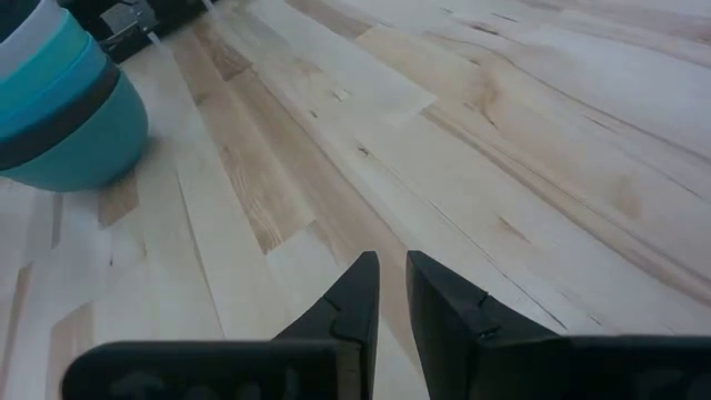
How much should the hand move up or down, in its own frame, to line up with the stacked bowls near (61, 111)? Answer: Up: 21 mm.
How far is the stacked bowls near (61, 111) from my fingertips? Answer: 334 mm.
